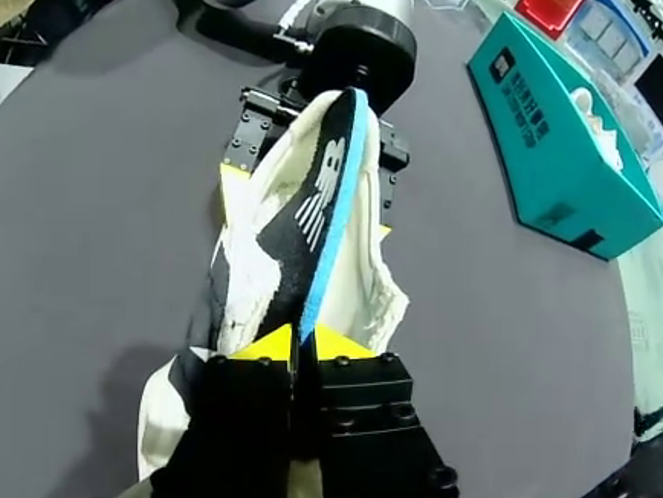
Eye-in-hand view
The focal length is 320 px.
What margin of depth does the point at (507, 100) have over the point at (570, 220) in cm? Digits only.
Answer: 6.1
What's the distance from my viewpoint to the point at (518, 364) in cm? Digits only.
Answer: 27.0
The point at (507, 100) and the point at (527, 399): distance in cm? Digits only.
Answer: 40.1
